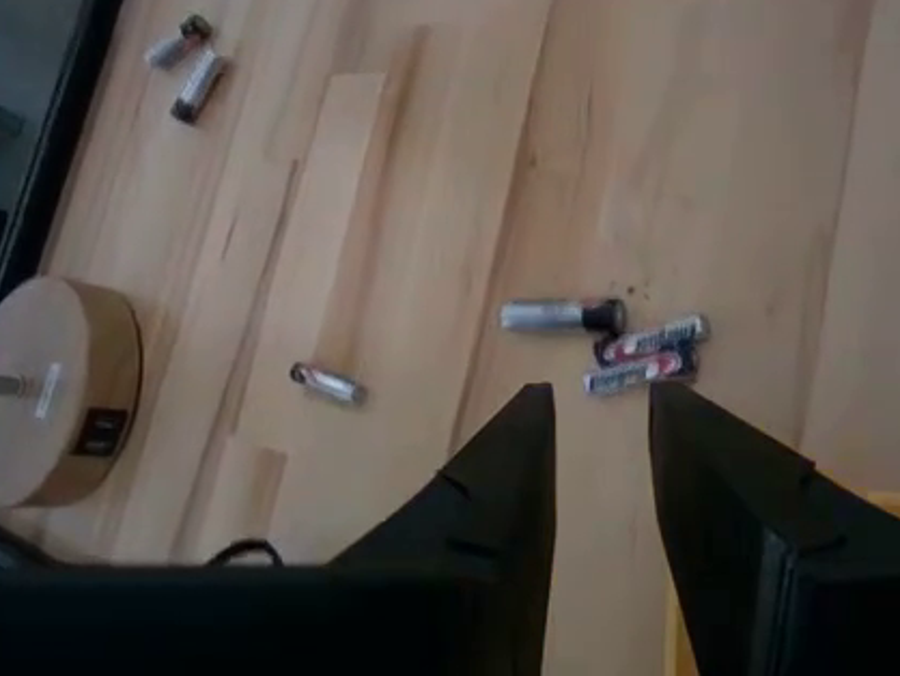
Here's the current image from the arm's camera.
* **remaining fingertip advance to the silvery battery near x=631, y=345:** 14.4 centimetres.
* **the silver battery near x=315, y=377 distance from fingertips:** 25.2 centimetres.
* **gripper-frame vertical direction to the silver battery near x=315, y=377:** Down.
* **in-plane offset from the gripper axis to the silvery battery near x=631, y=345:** 2.8 centimetres right, 5.2 centimetres down.
